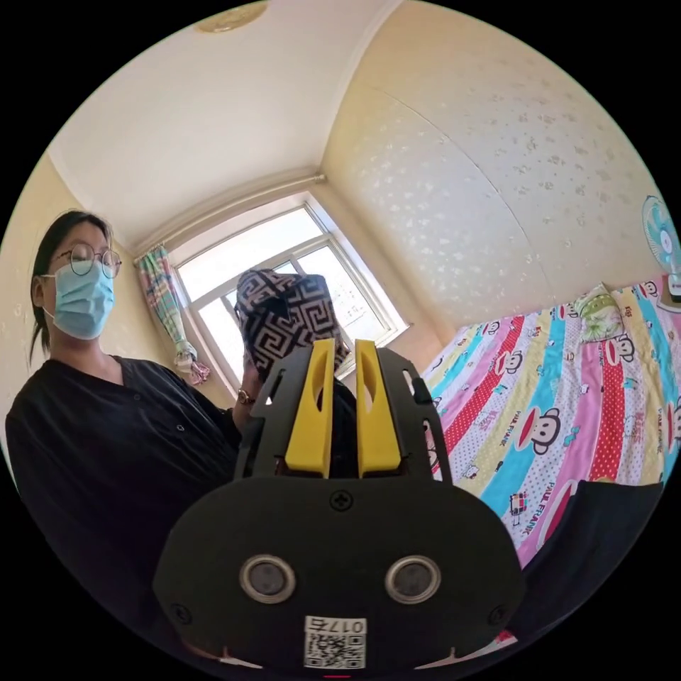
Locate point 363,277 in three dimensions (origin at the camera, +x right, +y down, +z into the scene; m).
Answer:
(0.275, -0.834, 2.313)

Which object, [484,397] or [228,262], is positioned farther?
[228,262]

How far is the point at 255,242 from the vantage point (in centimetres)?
211.0

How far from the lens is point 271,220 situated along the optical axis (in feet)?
7.097

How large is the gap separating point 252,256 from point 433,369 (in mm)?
2283

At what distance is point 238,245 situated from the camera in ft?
6.739

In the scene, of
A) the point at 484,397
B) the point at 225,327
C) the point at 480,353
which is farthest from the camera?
the point at 225,327

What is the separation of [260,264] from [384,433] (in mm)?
2428

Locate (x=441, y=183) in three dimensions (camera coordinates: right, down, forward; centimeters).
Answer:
(78.5, -126.9, 111.0)

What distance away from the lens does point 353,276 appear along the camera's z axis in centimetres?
234.9

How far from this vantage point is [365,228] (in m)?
2.175

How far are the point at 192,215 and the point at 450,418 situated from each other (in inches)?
120.75

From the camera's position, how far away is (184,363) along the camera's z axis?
1.452 meters

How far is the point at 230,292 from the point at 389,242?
6.109ft

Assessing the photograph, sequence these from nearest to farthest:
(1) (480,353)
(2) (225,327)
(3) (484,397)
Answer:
(3) (484,397) → (1) (480,353) → (2) (225,327)

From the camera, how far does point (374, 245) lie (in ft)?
7.163

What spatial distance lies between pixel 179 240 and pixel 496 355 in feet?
10.388

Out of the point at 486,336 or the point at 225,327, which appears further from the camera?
the point at 225,327

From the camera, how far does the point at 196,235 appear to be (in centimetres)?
166.1

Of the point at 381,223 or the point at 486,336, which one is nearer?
the point at 486,336

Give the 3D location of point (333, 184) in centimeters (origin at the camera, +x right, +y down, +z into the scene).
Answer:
(-9.3, -208.7, 206.3)

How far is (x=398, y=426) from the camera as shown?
6.9 cm

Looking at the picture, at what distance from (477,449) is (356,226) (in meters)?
2.444
